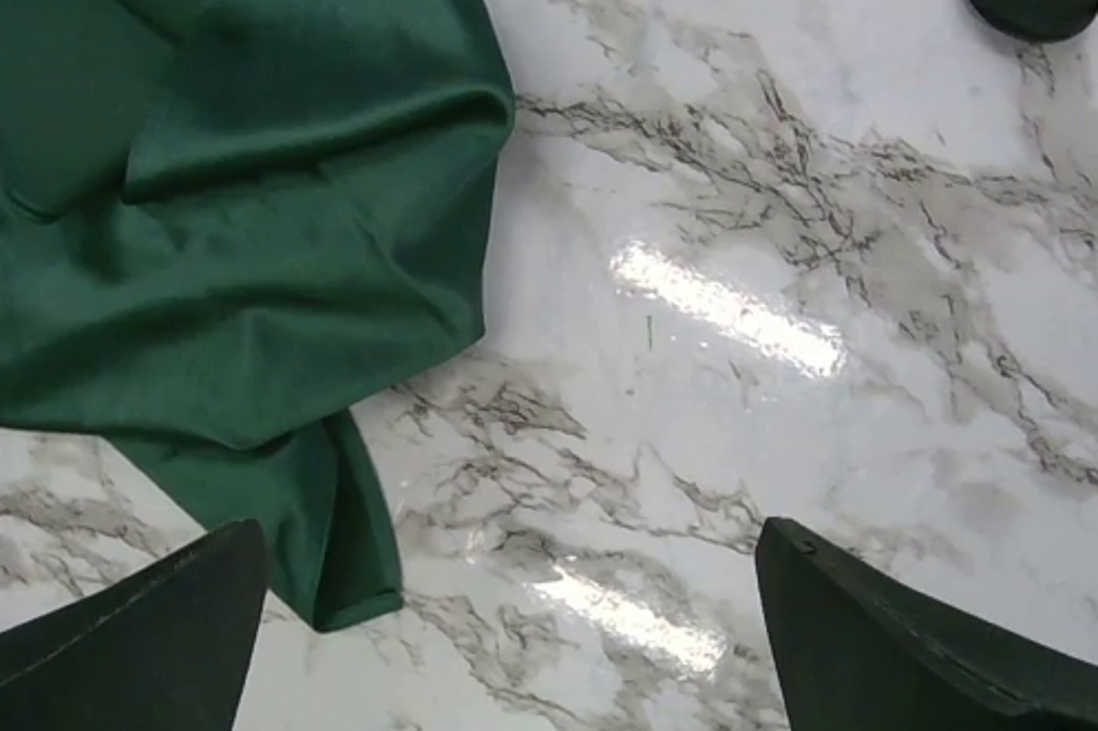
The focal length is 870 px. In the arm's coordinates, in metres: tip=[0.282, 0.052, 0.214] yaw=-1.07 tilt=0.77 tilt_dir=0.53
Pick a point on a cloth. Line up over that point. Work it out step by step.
Cloth: pixel (230, 100)
Going straight down, the gripper lands at: (540, 422)
Offset right in the picture ~ -0.104 m
Offset up in the picture ~ 0.116 m
Picture right, in the arm's axes = (cos(yaw), sin(yaw)) = (cos(-1.07), sin(-1.07)) = (0.480, -0.877)
Picture up, in the arm's axes = (-sin(yaw), cos(yaw)) = (0.877, 0.480)
Move = offset right * picture right + offset up * picture up = -0.104 * (0.480, -0.877) + 0.116 * (0.877, 0.480) = (0.052, 0.147) m
New position = tip + move = (0.282, 0.052) + (0.052, 0.147) = (0.334, 0.199) m
Length of the move = sqrt(0.052**2 + 0.147**2) = 0.156 m
Lined up before the move (within 0.02 m)? 0.156 >= 0.02, so no
